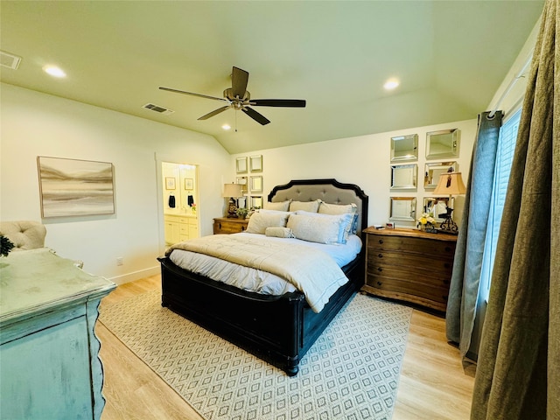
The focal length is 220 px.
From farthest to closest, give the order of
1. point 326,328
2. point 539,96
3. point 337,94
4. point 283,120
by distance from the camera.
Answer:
point 283,120, point 337,94, point 326,328, point 539,96

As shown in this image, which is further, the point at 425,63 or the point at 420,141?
the point at 420,141

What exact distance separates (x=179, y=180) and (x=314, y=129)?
398 centimetres

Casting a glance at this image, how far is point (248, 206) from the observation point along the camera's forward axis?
5004 millimetres

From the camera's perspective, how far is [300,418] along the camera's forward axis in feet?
4.69

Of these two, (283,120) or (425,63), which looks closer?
(425,63)

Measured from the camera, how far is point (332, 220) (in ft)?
9.73

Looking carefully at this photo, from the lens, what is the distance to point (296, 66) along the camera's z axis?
7.49 ft

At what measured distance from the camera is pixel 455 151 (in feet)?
9.68

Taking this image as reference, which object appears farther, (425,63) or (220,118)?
(220,118)

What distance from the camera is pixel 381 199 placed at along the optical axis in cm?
348

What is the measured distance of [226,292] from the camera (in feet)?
6.77

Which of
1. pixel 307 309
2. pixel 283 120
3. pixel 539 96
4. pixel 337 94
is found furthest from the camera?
pixel 283 120

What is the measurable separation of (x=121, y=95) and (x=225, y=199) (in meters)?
2.69

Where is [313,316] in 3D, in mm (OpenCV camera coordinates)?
(303, 955, 2012)

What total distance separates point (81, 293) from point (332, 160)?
3.70 metres

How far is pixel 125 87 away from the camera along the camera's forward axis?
271cm

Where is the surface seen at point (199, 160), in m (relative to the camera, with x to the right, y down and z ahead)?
(-1.62, -0.99, 4.49)

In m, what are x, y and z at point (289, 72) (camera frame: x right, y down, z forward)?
(0.10, -1.46, 2.38)

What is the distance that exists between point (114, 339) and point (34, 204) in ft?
6.59

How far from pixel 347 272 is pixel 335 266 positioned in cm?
63

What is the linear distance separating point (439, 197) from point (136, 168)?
4572mm

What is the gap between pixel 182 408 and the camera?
151 centimetres
